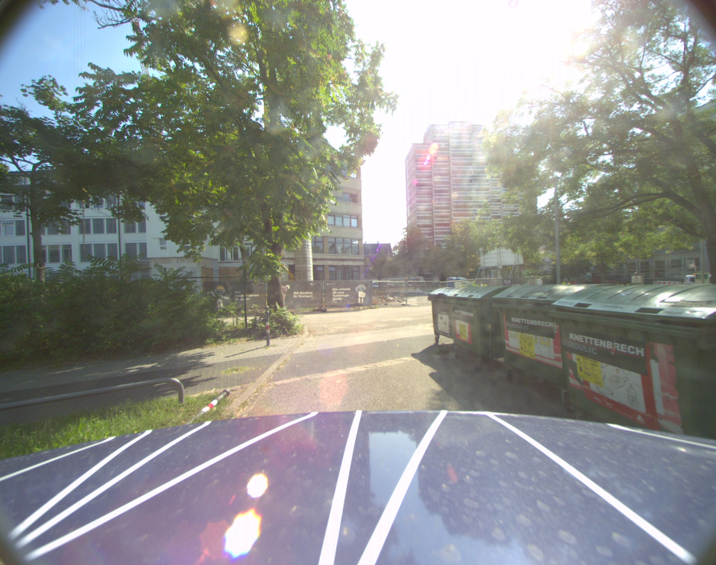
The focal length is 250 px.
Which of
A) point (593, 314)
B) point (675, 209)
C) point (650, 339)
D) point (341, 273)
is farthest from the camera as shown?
point (341, 273)

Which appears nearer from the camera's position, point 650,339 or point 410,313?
point 650,339

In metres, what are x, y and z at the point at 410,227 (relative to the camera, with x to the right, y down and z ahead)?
(10.39, -11.82, 51.36)

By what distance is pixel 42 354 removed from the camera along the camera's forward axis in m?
5.73

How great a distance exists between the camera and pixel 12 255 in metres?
37.9

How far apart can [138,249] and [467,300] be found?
4938cm

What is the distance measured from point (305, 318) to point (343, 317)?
7.01 feet

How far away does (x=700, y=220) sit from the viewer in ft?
30.0

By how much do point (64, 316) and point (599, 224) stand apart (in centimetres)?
2033

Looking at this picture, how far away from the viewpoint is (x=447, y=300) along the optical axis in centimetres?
533

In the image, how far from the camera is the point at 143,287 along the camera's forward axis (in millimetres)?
6474

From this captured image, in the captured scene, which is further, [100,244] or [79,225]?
[100,244]

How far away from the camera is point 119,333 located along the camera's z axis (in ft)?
19.2

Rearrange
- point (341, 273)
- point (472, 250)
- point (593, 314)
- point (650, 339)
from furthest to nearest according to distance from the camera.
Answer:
point (341, 273) > point (472, 250) > point (593, 314) > point (650, 339)

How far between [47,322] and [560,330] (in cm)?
900

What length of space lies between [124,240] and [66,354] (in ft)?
145

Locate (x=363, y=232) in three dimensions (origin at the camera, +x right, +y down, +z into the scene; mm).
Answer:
(594, -8413, 39789)

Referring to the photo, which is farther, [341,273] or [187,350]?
[341,273]

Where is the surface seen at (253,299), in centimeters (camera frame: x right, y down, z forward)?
(-638, 83, 1513)

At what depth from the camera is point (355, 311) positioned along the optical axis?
1708 centimetres

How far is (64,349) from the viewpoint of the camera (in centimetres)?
546

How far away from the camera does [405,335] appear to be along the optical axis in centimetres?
831

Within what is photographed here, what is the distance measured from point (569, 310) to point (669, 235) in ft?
68.2
